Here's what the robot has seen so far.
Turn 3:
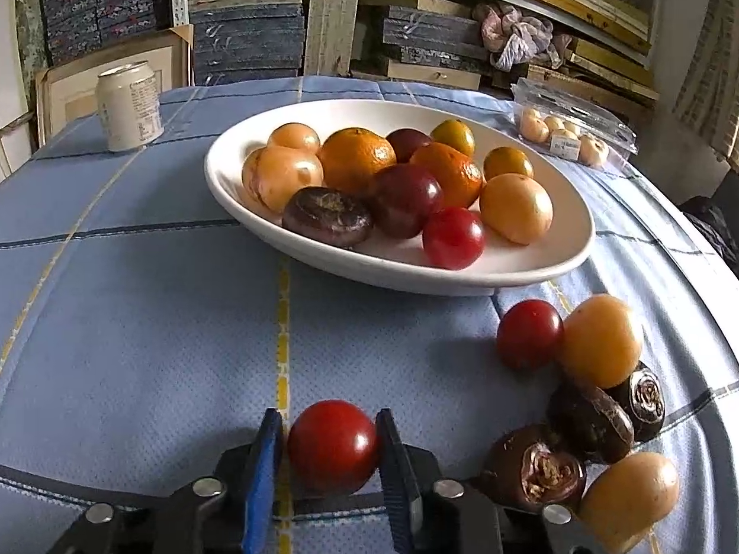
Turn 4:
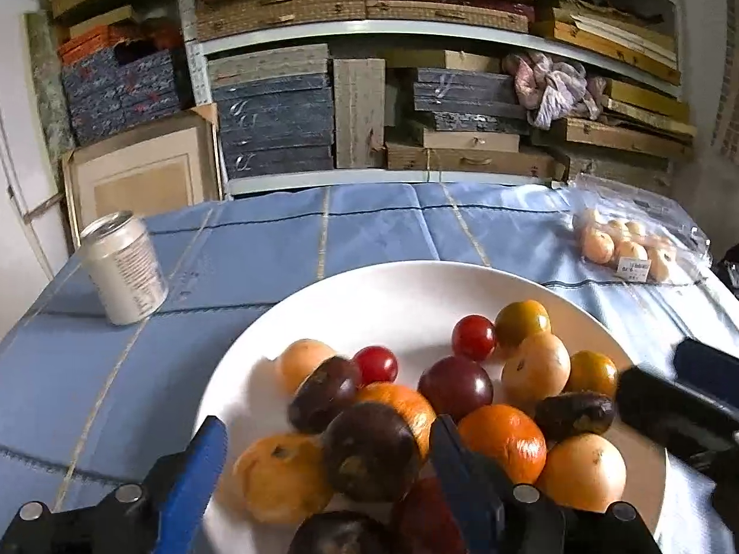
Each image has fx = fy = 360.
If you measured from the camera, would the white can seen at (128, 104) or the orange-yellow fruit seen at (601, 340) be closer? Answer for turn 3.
orange-yellow fruit
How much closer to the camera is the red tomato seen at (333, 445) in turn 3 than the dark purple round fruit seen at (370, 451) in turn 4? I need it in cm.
2.7
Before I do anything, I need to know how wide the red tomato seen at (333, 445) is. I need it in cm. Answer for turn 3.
2.7
